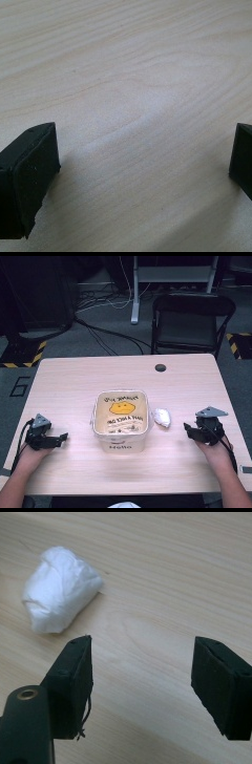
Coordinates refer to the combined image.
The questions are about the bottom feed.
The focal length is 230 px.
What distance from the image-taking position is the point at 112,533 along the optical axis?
0.243 metres

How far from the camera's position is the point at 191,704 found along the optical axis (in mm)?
152

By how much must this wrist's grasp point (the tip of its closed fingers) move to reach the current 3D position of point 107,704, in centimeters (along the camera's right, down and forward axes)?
(-1.9, 3.5, 3.6)

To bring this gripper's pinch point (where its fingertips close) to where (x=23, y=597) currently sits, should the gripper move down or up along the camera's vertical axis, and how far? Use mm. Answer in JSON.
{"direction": "up", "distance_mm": 36}

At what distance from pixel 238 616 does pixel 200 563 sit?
67 millimetres

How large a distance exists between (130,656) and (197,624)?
63 mm

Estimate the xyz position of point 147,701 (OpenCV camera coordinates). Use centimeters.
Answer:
(1.4, 4.2, 15.1)

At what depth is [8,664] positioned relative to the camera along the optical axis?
0.159 metres

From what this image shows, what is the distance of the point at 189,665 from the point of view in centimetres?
16.7

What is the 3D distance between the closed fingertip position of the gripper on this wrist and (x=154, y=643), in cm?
6.4

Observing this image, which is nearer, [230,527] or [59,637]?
[59,637]

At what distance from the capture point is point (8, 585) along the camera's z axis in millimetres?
197

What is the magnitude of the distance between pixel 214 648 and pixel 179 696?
77 millimetres

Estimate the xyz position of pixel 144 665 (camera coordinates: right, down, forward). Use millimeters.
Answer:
(13, 20, 165)

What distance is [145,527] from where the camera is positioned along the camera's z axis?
25.2 cm

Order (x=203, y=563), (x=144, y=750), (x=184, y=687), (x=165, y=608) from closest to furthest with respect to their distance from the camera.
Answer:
(x=144, y=750) < (x=184, y=687) < (x=165, y=608) < (x=203, y=563)

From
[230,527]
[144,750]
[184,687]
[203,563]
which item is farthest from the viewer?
[230,527]

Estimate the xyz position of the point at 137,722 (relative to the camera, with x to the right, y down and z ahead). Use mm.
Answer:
(8, 54, 144)

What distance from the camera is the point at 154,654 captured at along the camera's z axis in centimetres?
17.0

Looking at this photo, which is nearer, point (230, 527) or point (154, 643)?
point (154, 643)

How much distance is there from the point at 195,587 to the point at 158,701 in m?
0.114

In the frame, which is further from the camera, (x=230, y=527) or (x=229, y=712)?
(x=230, y=527)

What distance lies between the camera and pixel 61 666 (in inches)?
2.91

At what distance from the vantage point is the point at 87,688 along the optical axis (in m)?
0.087

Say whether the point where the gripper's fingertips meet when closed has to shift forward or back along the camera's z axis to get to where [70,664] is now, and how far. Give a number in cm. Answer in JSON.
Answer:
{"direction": "back", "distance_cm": 3.7}

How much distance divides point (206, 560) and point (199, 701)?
0.476ft

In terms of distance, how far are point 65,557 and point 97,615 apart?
49 mm
